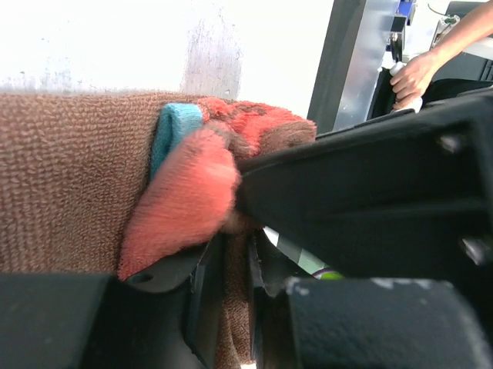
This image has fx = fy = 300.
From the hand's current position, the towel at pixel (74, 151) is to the left.
